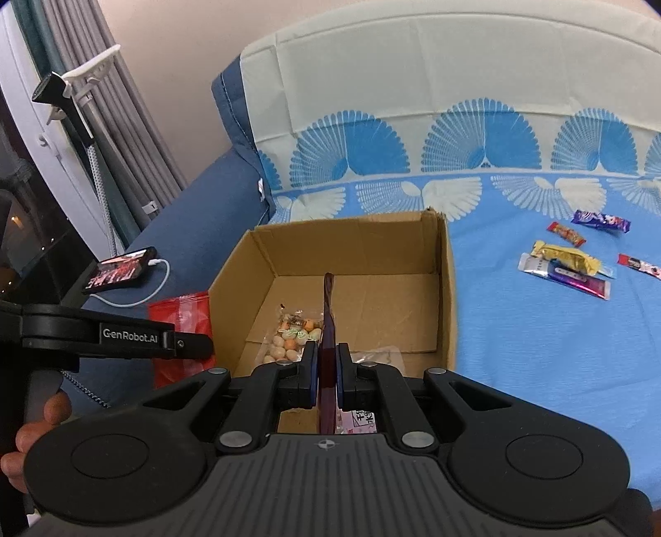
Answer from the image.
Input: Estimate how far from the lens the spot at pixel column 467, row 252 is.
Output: Around 46.3 cm.
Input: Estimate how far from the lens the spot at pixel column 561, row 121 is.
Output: Around 45.1 cm.
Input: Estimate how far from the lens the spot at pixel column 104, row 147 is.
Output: Around 62.9 cm.
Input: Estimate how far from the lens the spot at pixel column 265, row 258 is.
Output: Around 48.3 cm.
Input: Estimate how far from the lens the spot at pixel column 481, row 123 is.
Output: Around 52.1 cm.
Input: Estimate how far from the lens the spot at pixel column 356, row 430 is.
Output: Around 27.5 cm.
